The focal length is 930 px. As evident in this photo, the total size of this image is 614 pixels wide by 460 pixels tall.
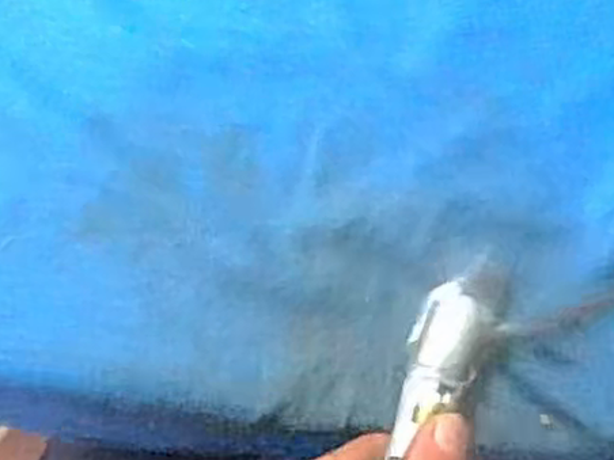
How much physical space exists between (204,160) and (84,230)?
58 mm

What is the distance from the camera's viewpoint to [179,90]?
0.416m

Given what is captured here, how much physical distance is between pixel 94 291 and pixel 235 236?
6.2 centimetres

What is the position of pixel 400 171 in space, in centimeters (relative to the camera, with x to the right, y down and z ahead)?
(3.9, -2.5, 39.7)

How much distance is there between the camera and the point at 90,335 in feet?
1.241

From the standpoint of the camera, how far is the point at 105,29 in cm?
42.7

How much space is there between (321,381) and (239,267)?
5.6 cm

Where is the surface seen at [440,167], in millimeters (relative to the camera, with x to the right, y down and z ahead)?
(57, -27, 396)

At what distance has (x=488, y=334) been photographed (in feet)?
1.196

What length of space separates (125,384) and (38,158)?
4.27 inches

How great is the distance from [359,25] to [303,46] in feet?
0.093

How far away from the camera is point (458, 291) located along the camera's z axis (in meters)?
0.358

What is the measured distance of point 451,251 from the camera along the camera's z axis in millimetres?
376

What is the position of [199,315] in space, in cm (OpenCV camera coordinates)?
(-4.4, 3.4, 37.9)

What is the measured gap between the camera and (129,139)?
16.02 inches

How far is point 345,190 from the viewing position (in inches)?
15.53

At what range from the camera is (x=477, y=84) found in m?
0.414

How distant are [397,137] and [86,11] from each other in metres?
0.159
